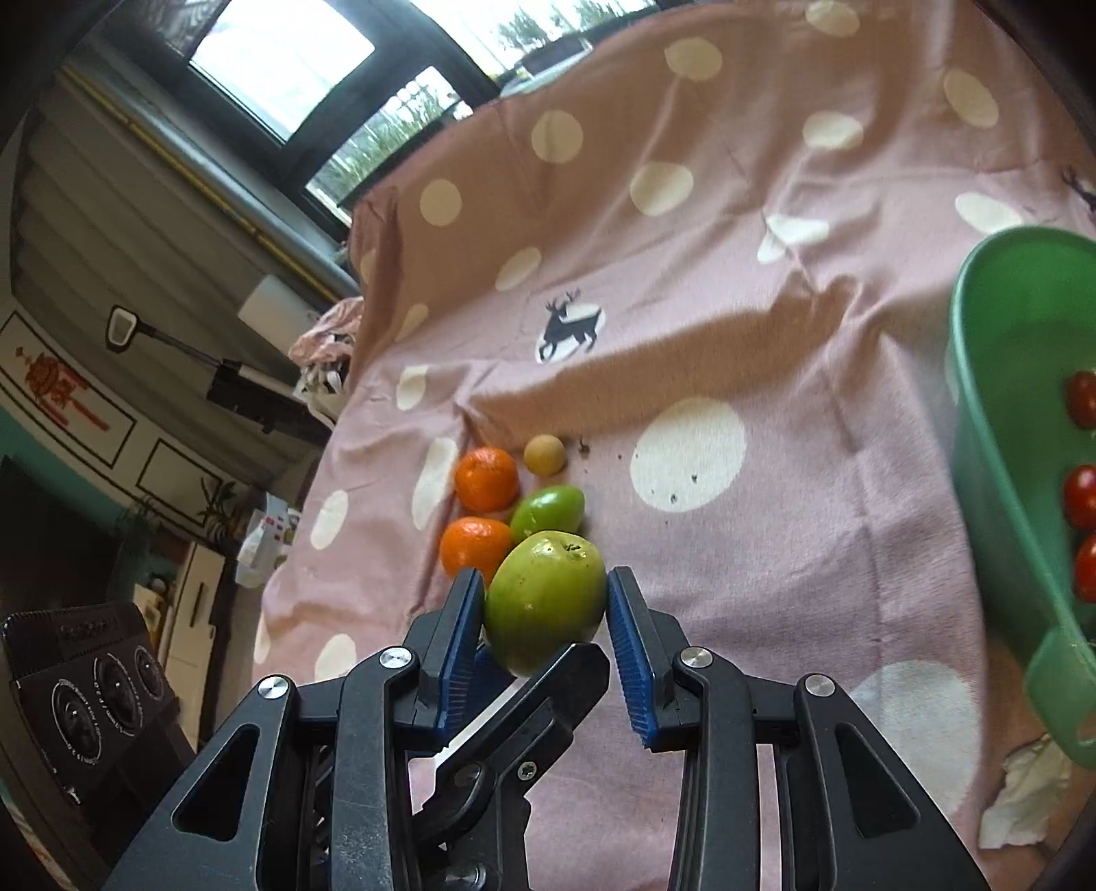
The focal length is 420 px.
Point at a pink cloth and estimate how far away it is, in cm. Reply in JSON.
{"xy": [762, 193], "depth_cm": 27.5}
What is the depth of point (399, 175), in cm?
48.0
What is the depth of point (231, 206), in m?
0.739
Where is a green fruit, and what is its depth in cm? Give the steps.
Position in the image: (557, 508)
Opposite edges: (511, 519), (584, 505)
Span in pixels = √((584 − 511)² + (519 − 505)²) = 74 px
Real span ≈ 4.0 cm
Depth = focal length × real span / span in pixels = 420 × 4.0 / 74 = 22.7 cm
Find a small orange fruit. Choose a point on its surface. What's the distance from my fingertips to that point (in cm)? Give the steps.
Where the fingertips would meet: pixel (549, 587), depth ≈ 12.9 cm
Small orange fruit: pixel (485, 478), depth ≈ 26.3 cm
Forward = object depth − fingertip depth = 26.3 − 12.9 = 13.4 cm
Right of the fingertips ≈ -3.9 cm
Down from the fingertips ≈ -3.2 cm
Total distance = √(forward² + right² + down²) = √(13.4² + (-3.9)² + (-3.2)²) = 14.3 cm
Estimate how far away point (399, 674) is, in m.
0.072
